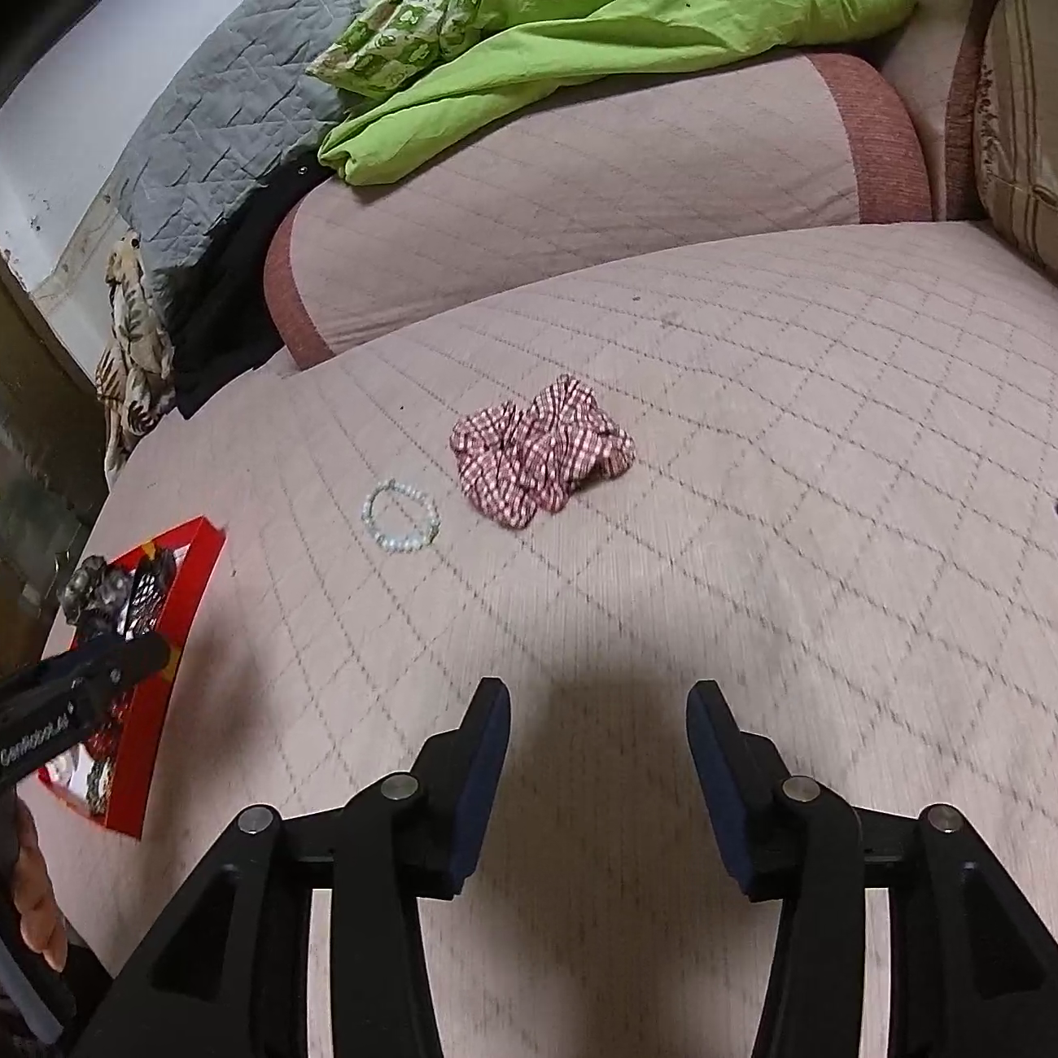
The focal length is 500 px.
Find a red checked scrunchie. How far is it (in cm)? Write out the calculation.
Location: (542, 452)
Edge pixels: (461, 489), (607, 416)
Apparent span = sqrt((607 - 461)^2 + (489 - 416)^2) = 163 px
Real span ≈ 8.3 cm
Depth = focal length * real span / apparent span = 500 * 8.3 / 163 = 25.5 cm
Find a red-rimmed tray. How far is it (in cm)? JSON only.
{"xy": [197, 553], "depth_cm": 30.7}
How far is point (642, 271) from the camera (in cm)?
37.9
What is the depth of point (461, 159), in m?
0.37
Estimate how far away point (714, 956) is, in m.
0.12
